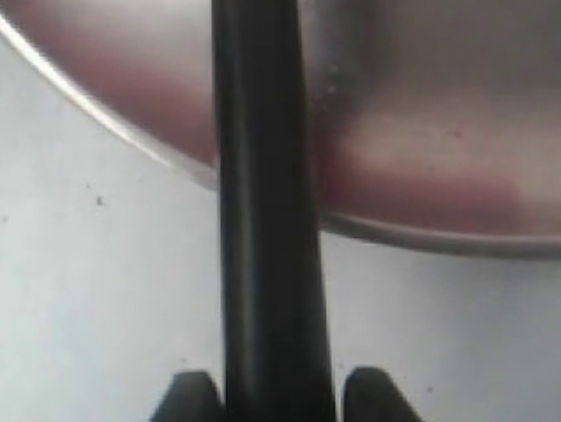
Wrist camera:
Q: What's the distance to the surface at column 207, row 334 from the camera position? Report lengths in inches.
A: 7.0 inches
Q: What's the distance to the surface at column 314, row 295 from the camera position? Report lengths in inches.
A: 4.4 inches
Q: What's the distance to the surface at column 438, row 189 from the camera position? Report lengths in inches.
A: 5.7 inches
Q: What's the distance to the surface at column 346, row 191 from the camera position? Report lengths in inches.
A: 5.9 inches
